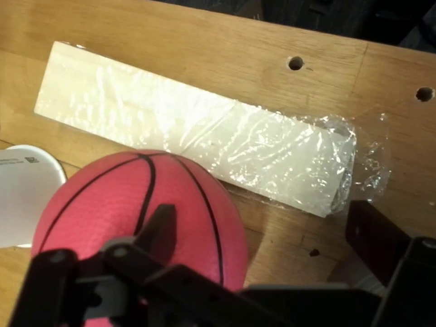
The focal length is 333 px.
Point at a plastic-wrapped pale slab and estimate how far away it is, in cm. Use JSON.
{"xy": [196, 127], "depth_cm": 21.9}
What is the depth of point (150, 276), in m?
0.10
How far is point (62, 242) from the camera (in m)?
0.15
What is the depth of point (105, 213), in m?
0.15
